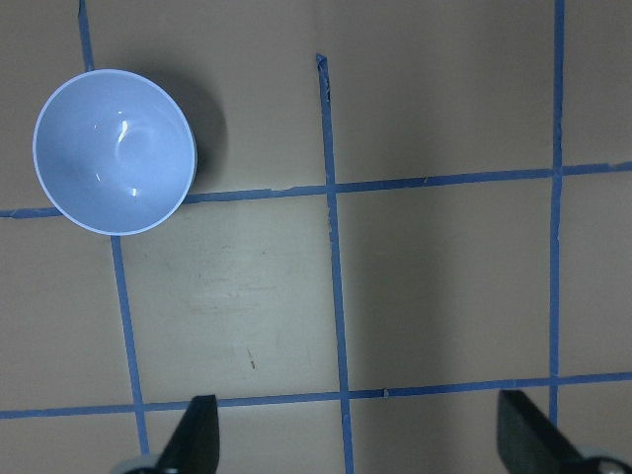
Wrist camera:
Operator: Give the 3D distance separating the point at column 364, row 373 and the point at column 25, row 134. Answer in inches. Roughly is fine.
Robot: Approximately 18in.
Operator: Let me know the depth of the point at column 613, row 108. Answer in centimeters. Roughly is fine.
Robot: 46cm, roughly.
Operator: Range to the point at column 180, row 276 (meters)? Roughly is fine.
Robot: 0.51m, roughly.
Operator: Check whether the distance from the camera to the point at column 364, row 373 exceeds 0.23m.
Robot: yes
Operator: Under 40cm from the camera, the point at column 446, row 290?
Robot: no
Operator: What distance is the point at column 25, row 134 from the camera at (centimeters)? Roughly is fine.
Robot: Somewhere near 47cm.
